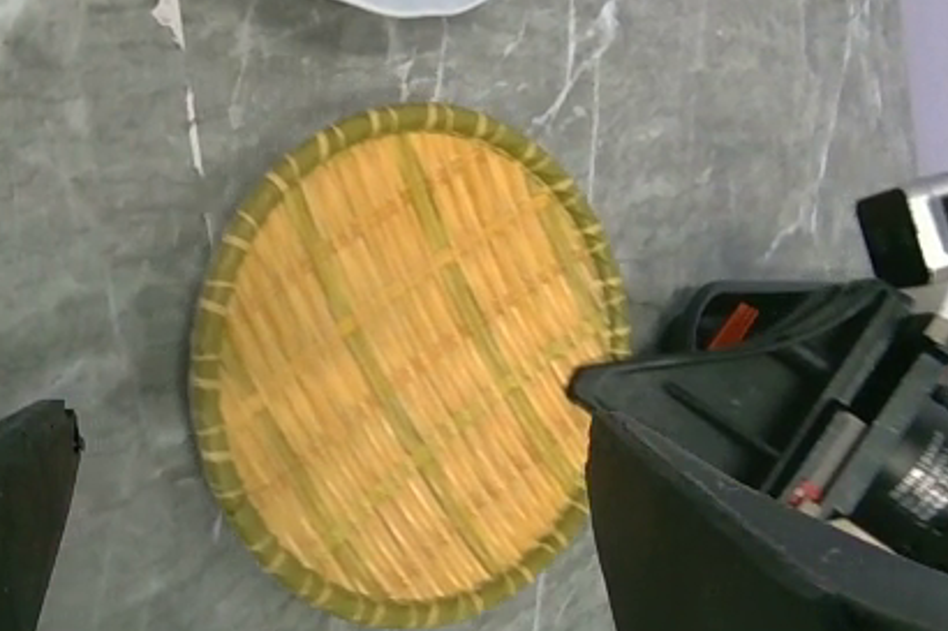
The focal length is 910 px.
What distance along the pointing axis separates the jaws from the woven yellow plate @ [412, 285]? I need it in cm. Answer: Roughly 13.5cm.
Tell me whether the woven yellow plate is left or right of the end effector. Answer: Right.
